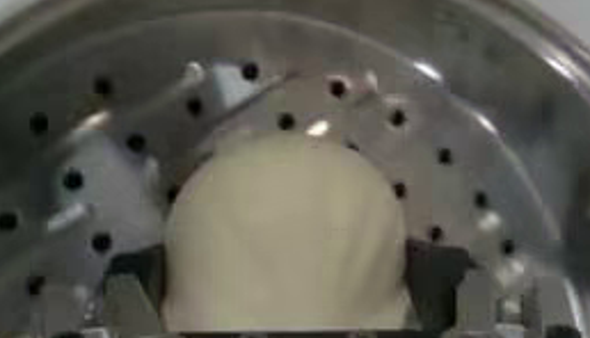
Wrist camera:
How far away from the viewer does the perforated tray located at x=24, y=250 sit? Measure in m. A rough figure will do. Answer: Looks like 0.25 metres.
How far away from the viewer does point x=170, y=21 sit? Measure in m. A rough figure will do. Answer: Looks like 0.26 metres.
How far away from the viewer does the baozi located at x=277, y=238 sit? Measure in m. A rough figure will do. Answer: Looks like 0.22 metres.
How far away from the viewer does point x=330, y=176 sit? Measure in m. A rough figure will do. Answer: Looks like 0.23 metres.
How far away from the viewer does point x=549, y=119 sit? Measure in m. A rough figure will do. Answer: Looks like 0.27 metres.
